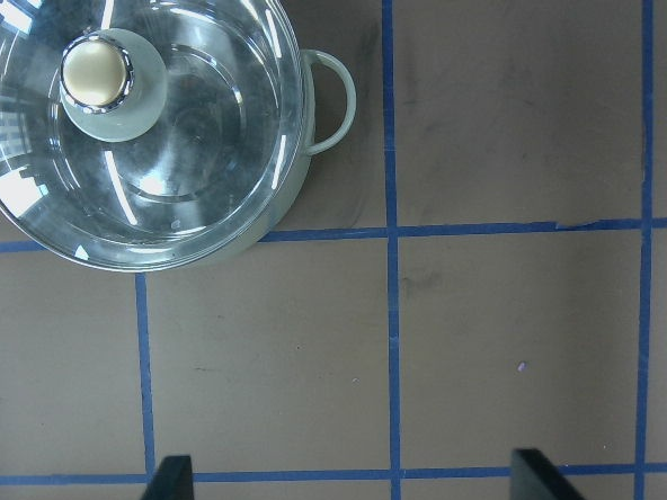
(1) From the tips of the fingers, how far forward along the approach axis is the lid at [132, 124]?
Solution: 17.0 cm.
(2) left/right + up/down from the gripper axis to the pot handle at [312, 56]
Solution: 1.0 cm left; 18.7 cm up.
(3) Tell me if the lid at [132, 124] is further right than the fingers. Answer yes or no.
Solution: No.
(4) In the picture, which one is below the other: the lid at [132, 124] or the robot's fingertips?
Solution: The robot's fingertips.
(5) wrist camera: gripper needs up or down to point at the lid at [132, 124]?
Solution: Up.
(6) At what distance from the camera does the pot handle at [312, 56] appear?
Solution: 36.2 cm.
